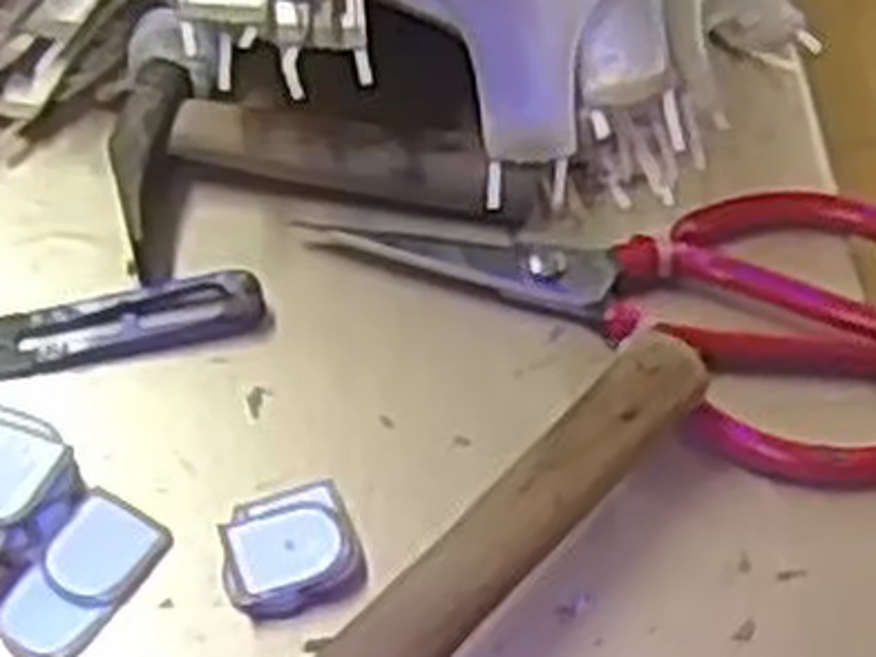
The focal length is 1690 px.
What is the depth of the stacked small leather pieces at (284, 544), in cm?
46.2
